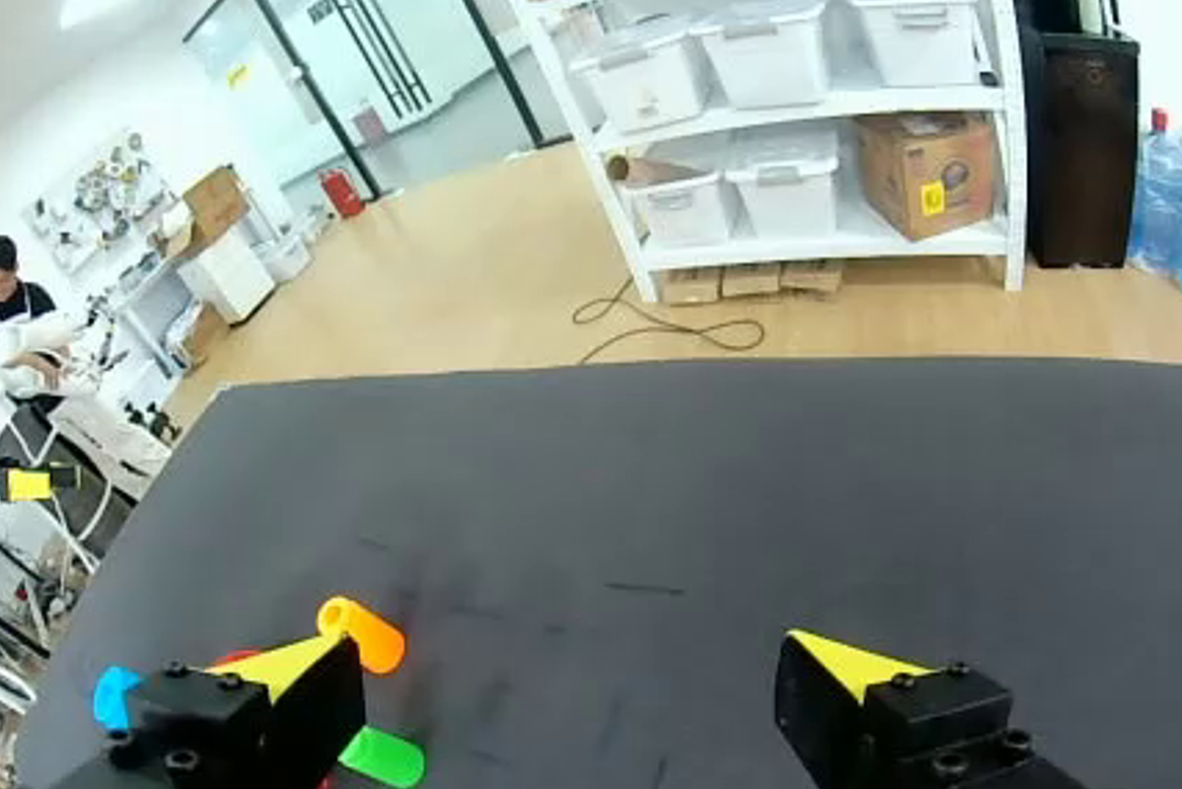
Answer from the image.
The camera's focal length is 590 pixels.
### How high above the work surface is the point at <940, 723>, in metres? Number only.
0.195

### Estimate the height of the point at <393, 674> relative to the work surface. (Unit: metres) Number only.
0.000

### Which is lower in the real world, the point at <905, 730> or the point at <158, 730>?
point at <905, 730>

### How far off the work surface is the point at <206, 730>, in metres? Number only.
0.233

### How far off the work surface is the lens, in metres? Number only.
0.280

